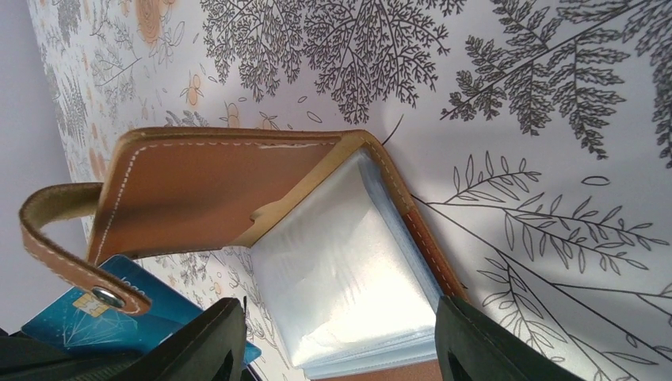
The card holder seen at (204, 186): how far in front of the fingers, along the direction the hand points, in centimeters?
2.0 cm
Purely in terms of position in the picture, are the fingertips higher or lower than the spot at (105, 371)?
higher
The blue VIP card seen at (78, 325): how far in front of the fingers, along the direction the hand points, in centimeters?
2.7 cm
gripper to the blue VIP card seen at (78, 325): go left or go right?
left
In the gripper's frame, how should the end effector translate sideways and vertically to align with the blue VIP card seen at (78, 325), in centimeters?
11.0 cm to the left, then 3.7 cm down
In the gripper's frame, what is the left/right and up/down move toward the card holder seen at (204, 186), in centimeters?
4.2 cm to the left, then 3.0 cm up
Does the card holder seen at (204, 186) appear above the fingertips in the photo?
yes
